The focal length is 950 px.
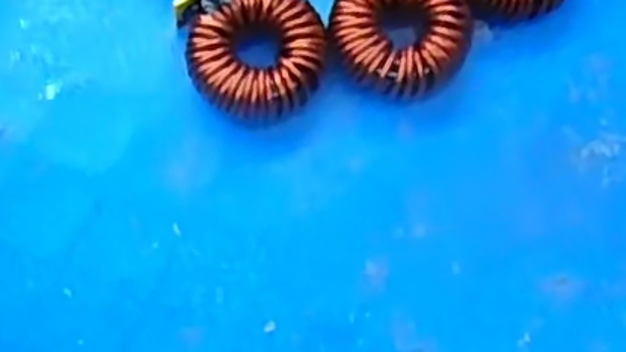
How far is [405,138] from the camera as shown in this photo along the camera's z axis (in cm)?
25.8

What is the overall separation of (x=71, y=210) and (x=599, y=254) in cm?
13.8

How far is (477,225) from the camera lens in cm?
25.3

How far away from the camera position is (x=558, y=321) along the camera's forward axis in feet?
0.811

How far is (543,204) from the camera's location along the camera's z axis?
25.5 centimetres

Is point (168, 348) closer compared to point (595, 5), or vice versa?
point (168, 348)

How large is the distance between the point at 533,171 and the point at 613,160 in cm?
2.1

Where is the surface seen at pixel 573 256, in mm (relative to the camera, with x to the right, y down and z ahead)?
(67, 21, 252)

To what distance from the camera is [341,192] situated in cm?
25.4

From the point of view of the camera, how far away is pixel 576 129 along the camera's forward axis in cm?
26.1

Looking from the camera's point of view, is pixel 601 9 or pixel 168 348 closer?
pixel 168 348

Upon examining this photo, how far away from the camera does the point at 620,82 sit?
0.264m

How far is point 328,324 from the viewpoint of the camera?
0.245 metres

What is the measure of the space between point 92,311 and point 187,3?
8.4 centimetres

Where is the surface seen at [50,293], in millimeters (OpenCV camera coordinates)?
(-67, 30, 243)

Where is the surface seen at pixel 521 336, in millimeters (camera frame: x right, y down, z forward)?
(52, 40, 246)

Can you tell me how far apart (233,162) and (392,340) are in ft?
0.204

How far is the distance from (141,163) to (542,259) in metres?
0.108

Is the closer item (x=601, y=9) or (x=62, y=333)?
(x=62, y=333)

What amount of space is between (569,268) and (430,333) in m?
0.040

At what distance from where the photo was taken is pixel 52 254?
24.6 cm
